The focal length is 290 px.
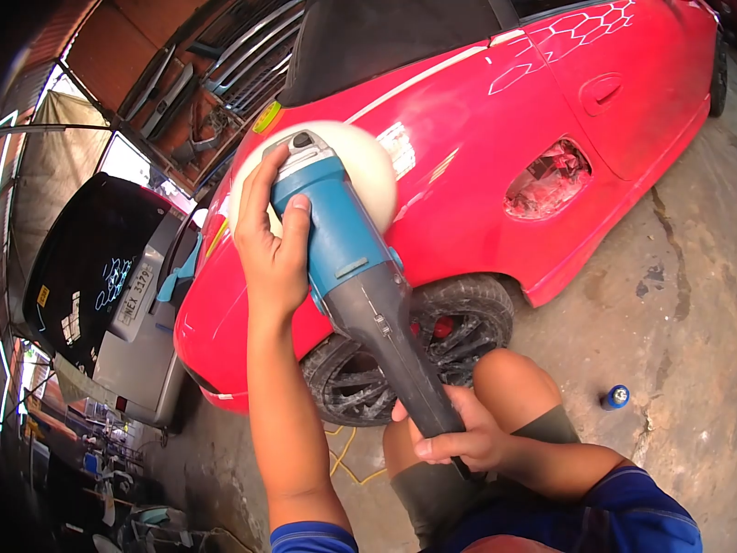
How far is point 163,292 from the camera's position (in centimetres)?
81.5

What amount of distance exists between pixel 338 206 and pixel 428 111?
0.888 feet

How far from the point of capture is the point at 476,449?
0.662ft

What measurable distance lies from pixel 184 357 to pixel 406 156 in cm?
89.7

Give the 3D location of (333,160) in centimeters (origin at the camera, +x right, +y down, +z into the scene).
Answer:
(-3.6, -11.2, 25.8)

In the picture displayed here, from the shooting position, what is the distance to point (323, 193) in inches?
9.97

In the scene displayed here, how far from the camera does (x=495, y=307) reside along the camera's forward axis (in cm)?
62.9

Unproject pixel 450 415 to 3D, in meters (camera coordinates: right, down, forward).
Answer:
(0.073, 0.128, 0.230)

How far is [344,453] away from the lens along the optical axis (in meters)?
1.06

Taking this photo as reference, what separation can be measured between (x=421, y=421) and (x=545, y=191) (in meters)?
0.58

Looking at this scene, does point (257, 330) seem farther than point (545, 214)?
No

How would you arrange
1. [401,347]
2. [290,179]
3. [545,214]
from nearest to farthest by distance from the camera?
[401,347], [290,179], [545,214]

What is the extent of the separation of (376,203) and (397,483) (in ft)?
1.98

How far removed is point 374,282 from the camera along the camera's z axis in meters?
0.23

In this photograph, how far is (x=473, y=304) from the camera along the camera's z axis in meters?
0.60

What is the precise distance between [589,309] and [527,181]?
1.913 ft

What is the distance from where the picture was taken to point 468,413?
0.24 metres

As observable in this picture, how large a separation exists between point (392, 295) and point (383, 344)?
0.04m

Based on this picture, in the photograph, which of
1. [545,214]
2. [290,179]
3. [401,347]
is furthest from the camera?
[545,214]

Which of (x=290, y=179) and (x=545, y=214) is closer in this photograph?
(x=290, y=179)

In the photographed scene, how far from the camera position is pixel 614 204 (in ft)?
1.92

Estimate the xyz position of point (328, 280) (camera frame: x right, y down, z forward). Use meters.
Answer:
(-0.034, 0.003, 0.239)
